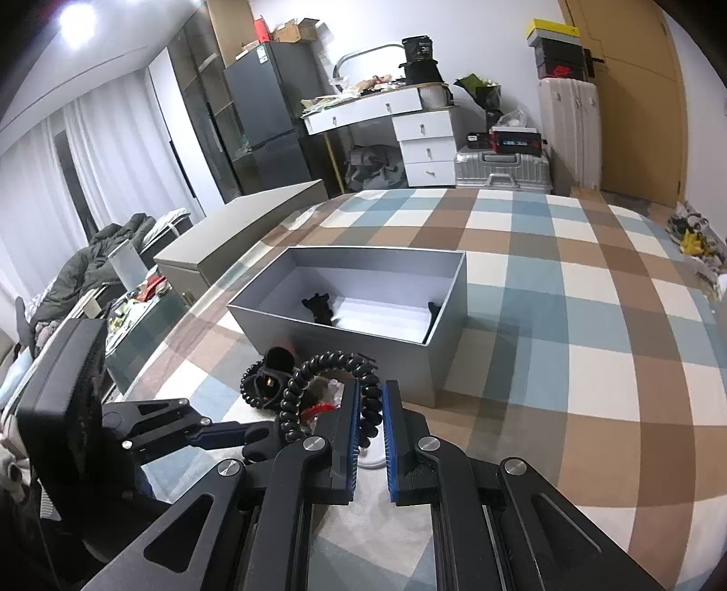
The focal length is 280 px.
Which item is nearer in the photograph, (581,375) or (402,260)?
(581,375)

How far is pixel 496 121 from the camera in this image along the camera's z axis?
1.264 meters

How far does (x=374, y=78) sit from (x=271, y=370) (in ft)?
6.092

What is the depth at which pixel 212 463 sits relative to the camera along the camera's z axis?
17.7 centimetres

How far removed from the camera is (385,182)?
69.01 inches

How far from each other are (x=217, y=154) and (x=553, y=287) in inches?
113.59

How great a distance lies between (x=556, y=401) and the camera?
156mm

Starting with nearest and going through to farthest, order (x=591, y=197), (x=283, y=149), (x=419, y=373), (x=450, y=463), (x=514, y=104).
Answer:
(x=450, y=463), (x=419, y=373), (x=591, y=197), (x=514, y=104), (x=283, y=149)

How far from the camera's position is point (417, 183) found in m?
1.579

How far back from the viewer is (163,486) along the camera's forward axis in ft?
0.526

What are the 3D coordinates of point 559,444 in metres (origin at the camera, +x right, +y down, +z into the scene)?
(0.118, 0.081, 0.134)

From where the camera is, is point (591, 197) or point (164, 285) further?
point (591, 197)

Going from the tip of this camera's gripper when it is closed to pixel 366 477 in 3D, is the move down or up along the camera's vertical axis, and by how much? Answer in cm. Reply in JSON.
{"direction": "down", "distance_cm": 6.4}

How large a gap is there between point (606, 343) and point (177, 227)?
1.931 metres

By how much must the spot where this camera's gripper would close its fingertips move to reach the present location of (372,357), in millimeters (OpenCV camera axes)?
(-1, -11, 39)

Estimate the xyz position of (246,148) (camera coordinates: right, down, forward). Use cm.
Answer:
(-107.3, -142.7, 190.7)

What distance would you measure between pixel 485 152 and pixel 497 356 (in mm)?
1271

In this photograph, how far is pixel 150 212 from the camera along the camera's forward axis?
2229 millimetres

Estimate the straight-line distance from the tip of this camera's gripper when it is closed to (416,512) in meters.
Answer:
0.080

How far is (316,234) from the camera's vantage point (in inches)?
18.06

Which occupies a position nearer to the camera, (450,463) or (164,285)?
(450,463)

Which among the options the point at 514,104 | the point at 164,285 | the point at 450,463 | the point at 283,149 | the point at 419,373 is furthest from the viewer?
the point at 283,149

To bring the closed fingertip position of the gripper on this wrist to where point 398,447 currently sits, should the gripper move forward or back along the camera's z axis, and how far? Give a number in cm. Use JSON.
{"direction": "back", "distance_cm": 5.1}

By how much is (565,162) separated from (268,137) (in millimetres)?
1944

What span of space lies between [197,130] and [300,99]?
127.3 cm

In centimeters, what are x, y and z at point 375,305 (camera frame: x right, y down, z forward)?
(0.3, -1.0, 27.4)

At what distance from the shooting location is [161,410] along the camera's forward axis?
0.487 ft
